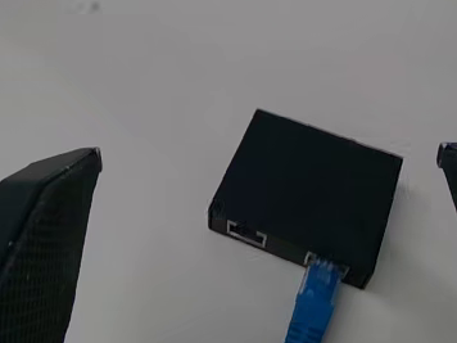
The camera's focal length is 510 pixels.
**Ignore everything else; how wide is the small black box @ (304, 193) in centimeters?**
5.3 cm.

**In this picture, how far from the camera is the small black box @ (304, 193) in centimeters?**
16.5 cm.

